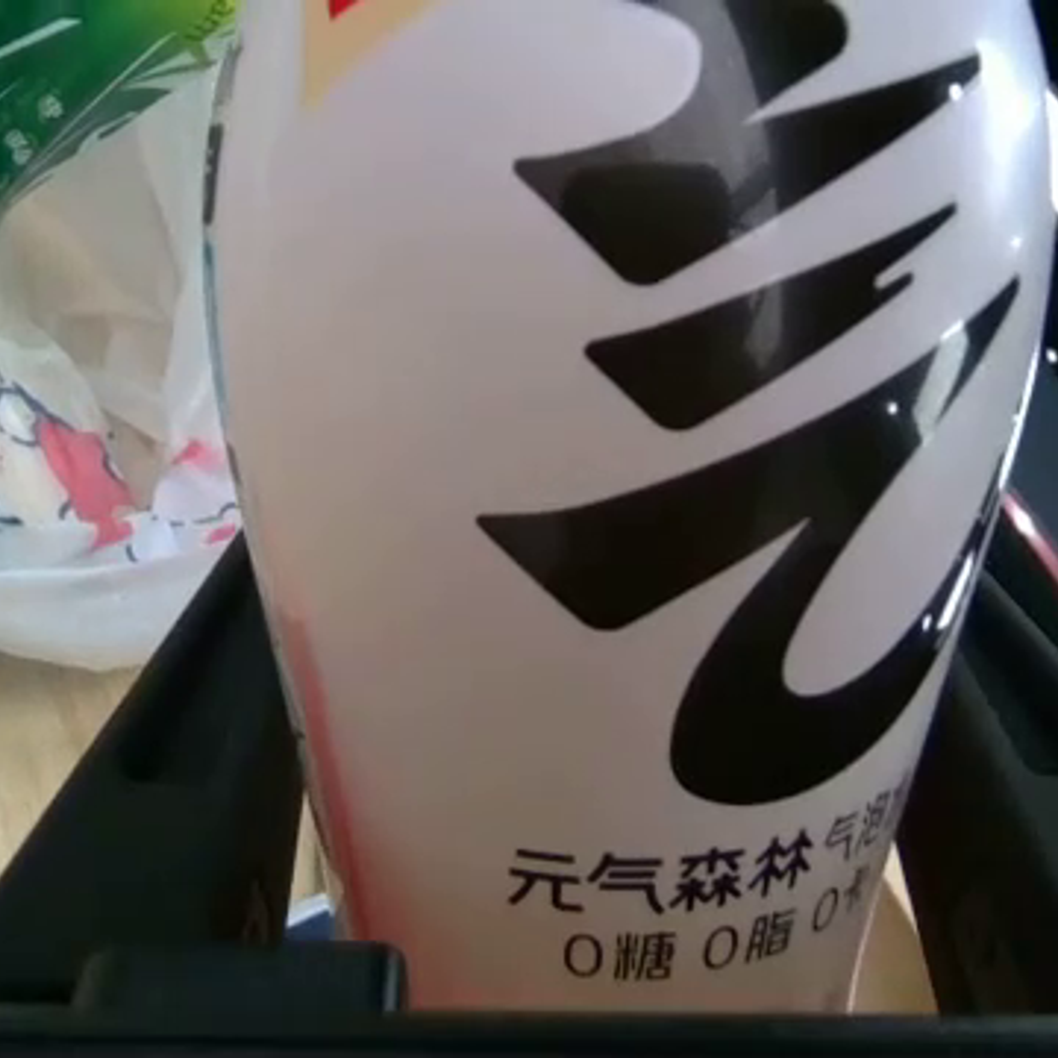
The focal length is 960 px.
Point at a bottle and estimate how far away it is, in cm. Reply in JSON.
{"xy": [639, 236], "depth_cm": 5.4}
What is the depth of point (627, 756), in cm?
6.7
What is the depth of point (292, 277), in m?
0.059
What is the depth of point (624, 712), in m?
0.066
